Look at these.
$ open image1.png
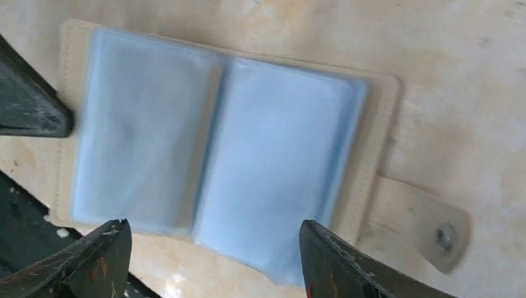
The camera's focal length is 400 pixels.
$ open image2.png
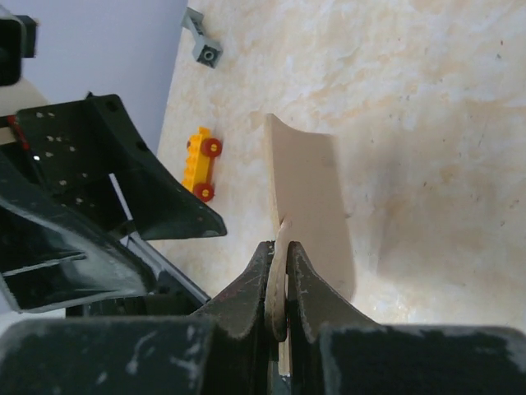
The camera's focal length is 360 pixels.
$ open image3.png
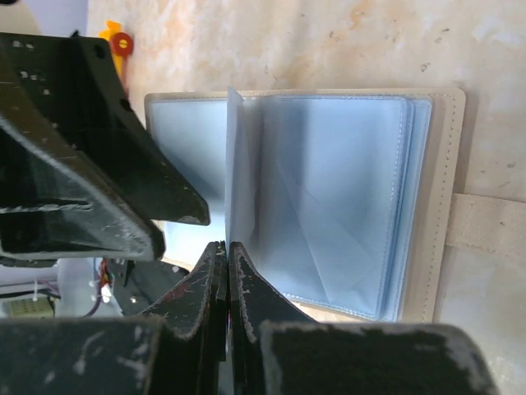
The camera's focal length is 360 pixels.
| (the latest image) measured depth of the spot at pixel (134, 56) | 0.423m |
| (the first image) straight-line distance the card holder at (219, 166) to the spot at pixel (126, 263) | 0.067m |
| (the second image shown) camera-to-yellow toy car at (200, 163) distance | 0.508m |
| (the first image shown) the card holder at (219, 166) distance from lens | 0.192m |
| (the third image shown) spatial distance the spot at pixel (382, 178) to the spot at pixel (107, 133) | 0.140m |
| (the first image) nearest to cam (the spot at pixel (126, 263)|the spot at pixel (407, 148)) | The spot at pixel (126, 263) |
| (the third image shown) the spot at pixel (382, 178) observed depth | 0.152m |
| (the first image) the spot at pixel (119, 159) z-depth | 0.185m |
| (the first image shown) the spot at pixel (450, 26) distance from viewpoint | 0.161m |
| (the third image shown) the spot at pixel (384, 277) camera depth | 0.158m |
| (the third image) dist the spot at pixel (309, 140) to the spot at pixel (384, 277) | 0.068m |
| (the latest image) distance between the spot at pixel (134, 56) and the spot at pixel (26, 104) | 0.312m |
